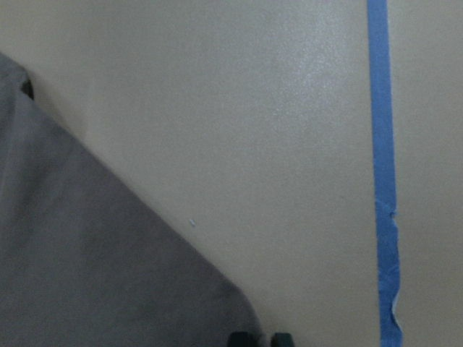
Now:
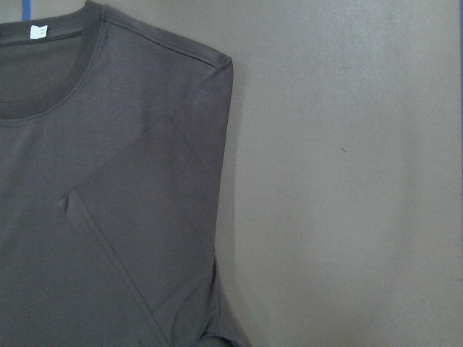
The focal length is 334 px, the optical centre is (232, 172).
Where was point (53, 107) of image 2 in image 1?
out of view
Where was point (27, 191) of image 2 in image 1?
out of view
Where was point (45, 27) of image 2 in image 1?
out of view
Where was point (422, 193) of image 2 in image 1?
[317, 300]
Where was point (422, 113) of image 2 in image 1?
[317, 167]
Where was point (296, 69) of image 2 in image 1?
[126, 90]
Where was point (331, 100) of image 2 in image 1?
[178, 140]
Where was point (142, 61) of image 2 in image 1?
out of view
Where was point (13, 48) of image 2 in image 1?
out of view
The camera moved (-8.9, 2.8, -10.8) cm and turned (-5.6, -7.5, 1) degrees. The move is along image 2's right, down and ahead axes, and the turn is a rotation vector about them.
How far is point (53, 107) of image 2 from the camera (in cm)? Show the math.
Match in image 1: out of view, so can't triangulate
Depth ≈ 32.8 cm
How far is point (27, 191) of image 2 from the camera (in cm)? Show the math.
Match in image 1: out of view, so can't triangulate
Depth ≈ 32.7 cm
